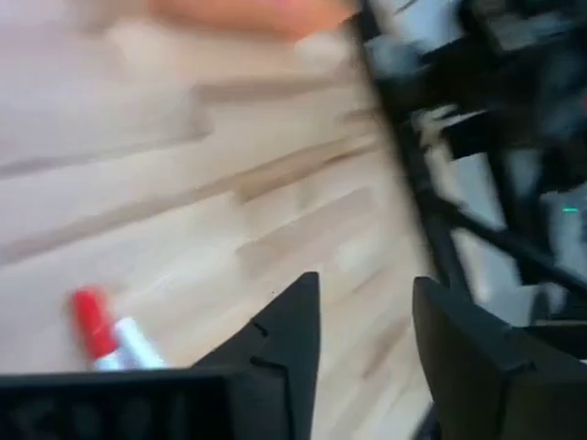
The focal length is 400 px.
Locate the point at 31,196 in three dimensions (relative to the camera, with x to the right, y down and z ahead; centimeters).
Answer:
(-13.7, -1.3, 22.4)

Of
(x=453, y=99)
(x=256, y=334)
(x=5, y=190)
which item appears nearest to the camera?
(x=256, y=334)

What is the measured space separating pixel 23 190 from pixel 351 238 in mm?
281

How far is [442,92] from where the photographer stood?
1.528ft

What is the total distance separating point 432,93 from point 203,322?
378 mm

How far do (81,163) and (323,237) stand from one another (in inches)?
8.37

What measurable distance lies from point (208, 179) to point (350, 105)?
23.2cm

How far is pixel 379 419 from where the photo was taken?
38.6 cm

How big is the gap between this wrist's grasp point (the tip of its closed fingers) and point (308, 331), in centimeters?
3.5

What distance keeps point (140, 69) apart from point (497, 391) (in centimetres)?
29.3

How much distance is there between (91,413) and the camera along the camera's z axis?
3.8 centimetres

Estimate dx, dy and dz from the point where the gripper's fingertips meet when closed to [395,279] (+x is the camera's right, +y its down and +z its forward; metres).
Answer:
(0.099, 0.050, 0.351)

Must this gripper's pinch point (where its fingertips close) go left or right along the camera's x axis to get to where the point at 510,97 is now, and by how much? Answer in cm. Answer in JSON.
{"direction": "right", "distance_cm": 13.7}

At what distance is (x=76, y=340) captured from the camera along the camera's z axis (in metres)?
0.223

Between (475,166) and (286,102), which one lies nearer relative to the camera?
(286,102)

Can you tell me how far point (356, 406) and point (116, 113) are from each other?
31.5 centimetres

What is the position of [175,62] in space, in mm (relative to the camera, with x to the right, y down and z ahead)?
(-86, -116, 304)

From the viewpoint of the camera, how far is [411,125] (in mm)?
519

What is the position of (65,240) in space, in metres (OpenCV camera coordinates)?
(-0.124, 0.011, 0.230)

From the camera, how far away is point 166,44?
11.89 inches

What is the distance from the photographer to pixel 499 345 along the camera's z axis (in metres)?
0.064

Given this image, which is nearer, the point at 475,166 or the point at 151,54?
the point at 151,54

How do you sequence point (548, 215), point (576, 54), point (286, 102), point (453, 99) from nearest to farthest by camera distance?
point (576, 54) < point (286, 102) < point (453, 99) < point (548, 215)

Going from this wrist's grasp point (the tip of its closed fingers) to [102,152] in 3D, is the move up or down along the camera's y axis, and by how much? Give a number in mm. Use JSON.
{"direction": "up", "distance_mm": 61}

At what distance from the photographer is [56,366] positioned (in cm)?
21.5

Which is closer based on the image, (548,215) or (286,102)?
(286,102)

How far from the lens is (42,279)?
0.219 m
